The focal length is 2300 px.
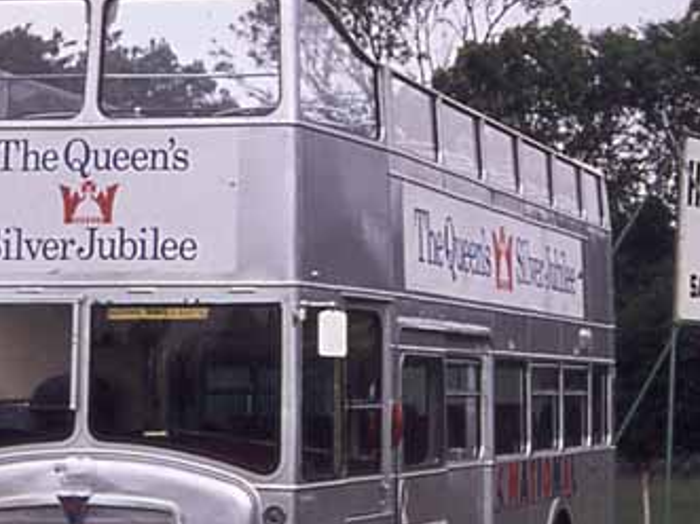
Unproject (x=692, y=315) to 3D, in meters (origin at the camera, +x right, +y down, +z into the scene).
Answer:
(4.41, 0.69, 29.50)

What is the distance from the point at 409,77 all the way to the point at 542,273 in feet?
12.7

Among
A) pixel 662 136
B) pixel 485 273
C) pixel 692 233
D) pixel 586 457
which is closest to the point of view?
pixel 485 273

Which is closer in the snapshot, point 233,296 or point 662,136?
point 233,296

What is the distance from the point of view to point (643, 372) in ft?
136

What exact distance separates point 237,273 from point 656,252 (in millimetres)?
39365

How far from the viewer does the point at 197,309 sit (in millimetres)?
11691

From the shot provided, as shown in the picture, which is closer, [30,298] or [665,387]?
[30,298]

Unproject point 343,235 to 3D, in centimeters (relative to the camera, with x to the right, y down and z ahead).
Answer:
(-3, -14, 1249)

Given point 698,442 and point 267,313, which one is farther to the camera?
point 698,442

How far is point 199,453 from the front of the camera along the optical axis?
1152cm

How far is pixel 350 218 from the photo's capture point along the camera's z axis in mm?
12634

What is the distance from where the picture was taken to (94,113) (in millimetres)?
12027

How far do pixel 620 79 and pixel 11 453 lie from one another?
3938 cm

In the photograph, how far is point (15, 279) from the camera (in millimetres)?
11838

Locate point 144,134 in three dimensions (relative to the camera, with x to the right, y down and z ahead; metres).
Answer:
(-1.06, -0.66, 11.97)

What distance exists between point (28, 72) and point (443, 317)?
3.61 metres

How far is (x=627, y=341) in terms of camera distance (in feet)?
135

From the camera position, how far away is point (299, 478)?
11518 mm

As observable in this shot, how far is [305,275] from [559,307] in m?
7.16

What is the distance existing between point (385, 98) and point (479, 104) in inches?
1255

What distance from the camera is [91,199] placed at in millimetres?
11920

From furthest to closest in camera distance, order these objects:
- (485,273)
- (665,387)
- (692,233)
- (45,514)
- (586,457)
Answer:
(665,387), (692,233), (586,457), (485,273), (45,514)
